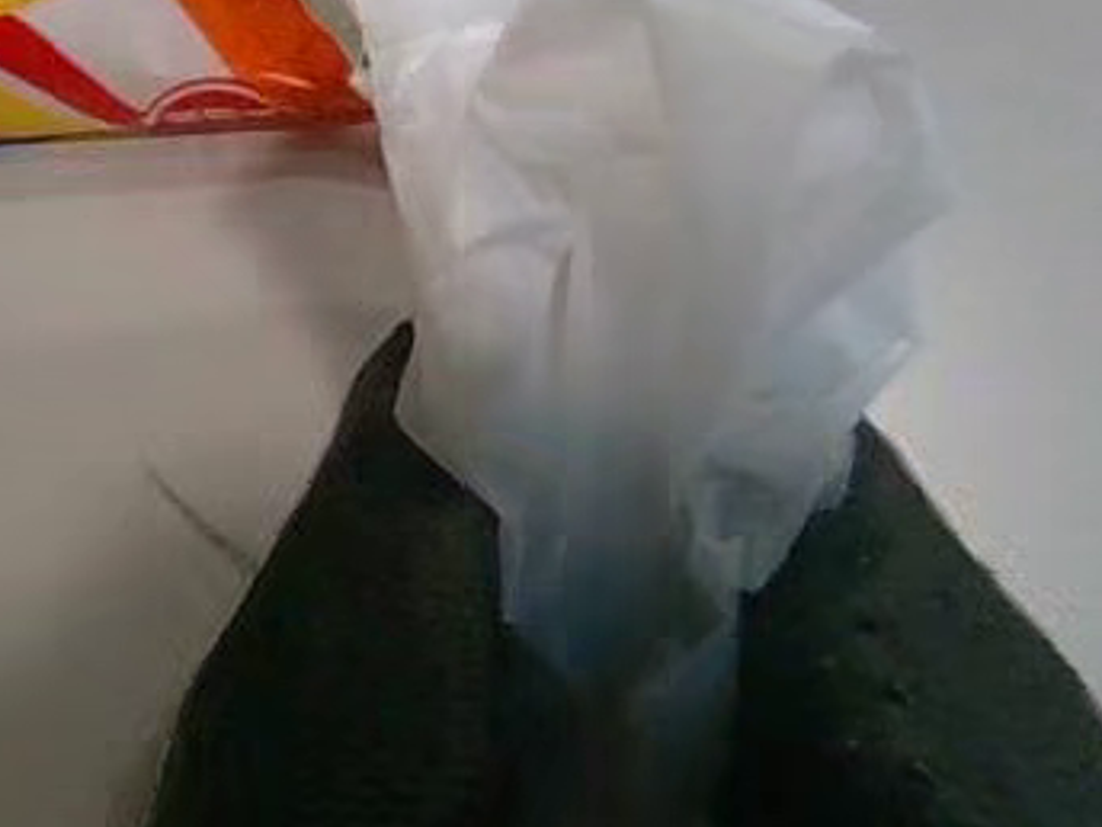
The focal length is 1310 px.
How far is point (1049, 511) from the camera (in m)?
0.110
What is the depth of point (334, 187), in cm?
14.8
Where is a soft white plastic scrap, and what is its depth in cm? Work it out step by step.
Location: (661, 165)
Endpoints: (400, 203), (873, 32)
Apparent size = sqrt((873 - 400)^2 + (203 - 32)^2) = 503 px
Physical size: about 2.8 cm
Distance from the camera = focal length * physical size / apparent size = 1310 * 2.8 / 503 = 7.3 cm
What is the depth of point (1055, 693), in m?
0.063
